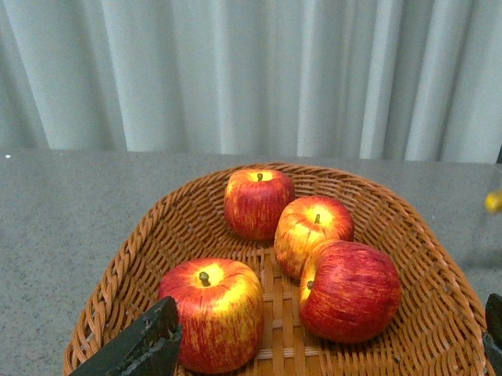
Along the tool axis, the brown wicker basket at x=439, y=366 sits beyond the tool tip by 7cm.
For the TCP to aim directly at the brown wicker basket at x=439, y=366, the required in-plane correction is 8cm to the right and 11cm down.
